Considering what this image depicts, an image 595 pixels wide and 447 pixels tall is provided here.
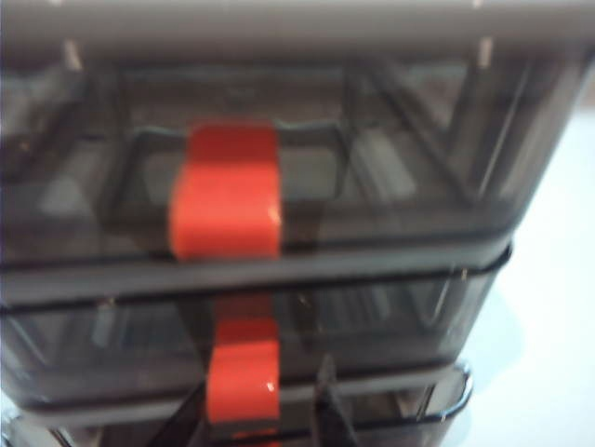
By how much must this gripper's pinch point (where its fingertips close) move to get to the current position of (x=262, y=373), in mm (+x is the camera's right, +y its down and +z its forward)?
(0, -5, 0)

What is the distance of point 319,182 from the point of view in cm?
8.2

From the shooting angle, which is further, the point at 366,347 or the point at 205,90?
the point at 366,347

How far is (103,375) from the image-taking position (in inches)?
4.17

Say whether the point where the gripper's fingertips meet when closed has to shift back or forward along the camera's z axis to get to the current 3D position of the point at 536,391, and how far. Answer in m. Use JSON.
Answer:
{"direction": "forward", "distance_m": 0.086}

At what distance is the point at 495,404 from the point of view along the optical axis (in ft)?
0.575

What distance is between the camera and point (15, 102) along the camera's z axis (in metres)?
0.062

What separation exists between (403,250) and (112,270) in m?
0.060

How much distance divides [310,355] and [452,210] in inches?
2.09

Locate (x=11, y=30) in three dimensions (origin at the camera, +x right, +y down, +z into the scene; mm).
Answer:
(-39, -26, 56)

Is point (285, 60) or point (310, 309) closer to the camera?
point (285, 60)

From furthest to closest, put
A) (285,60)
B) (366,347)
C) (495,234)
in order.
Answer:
(366,347) → (495,234) → (285,60)

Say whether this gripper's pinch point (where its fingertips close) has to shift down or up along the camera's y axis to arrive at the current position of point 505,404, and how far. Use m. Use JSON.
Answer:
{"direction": "down", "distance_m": 0.036}

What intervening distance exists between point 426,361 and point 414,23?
9.3 centimetres

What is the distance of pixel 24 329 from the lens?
0.303ft

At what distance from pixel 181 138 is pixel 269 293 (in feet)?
0.132

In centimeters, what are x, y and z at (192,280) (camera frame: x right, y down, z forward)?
(-2.4, 1.2, 8.9)

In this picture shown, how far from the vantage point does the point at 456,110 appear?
0.077 meters

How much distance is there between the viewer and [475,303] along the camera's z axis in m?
0.110

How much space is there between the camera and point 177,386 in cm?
11.1

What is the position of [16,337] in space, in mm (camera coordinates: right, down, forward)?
(-64, 25, 94)

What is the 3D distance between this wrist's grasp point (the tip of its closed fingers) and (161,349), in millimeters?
28

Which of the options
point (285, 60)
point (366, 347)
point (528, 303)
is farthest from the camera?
point (528, 303)

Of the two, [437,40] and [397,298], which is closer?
[437,40]

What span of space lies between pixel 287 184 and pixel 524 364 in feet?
0.541

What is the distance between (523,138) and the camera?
82mm

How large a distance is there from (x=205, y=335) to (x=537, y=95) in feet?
0.284
